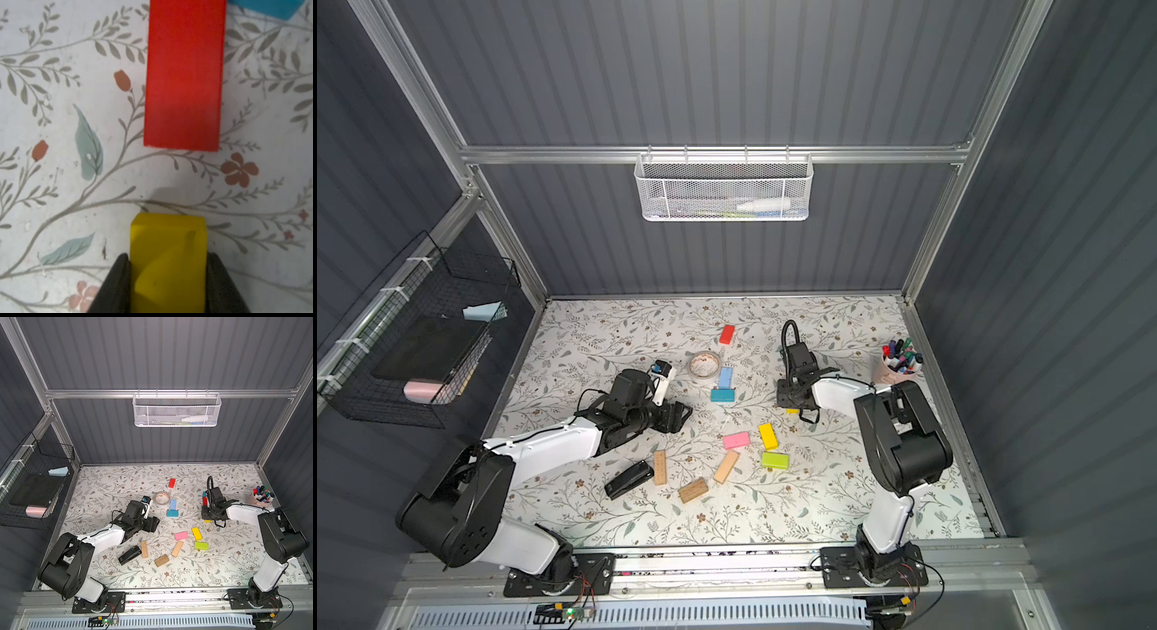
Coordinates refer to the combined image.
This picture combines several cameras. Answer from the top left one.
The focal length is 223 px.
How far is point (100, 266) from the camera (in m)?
0.104
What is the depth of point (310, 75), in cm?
9.4
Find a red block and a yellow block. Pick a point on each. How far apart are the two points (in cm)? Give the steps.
Red block: pixel (185, 64), depth ≈ 8.5 cm
Yellow block: pixel (168, 236), depth ≈ 8.2 cm
Offset in the image plane ≈ 6.0 cm
Depth offset = 8.5 - 8.2 = 0.3 cm
Distance = √(offset in the image plane² + depth offset²) = √(6.0² + 0.3²) = 6.0 cm
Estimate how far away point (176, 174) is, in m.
0.100
